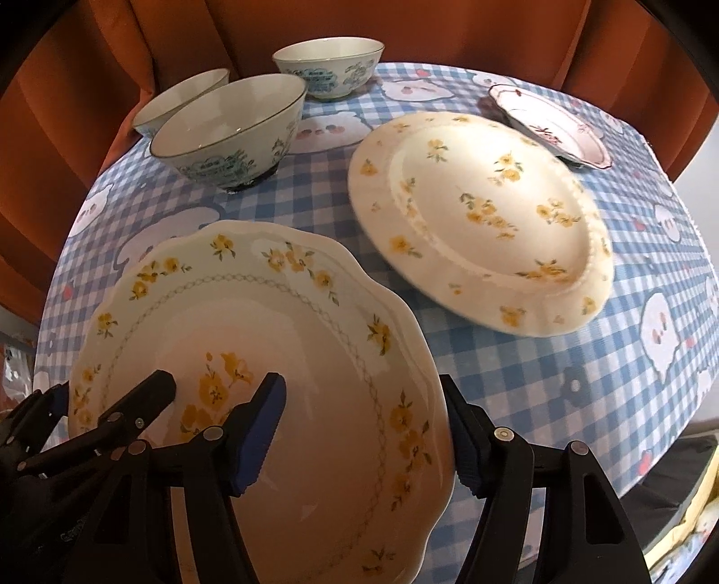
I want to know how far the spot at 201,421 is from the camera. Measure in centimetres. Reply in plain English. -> The range from the camera to the spot at 201,421 is 11.8 cm.
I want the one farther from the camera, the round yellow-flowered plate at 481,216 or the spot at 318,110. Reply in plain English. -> Given the round yellow-flowered plate at 481,216 and the spot at 318,110, the farther one from the lens is the spot at 318,110.
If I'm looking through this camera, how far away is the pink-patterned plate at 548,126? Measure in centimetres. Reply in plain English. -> The distance from the camera to the pink-patterned plate at 548,126 is 24.7 cm.
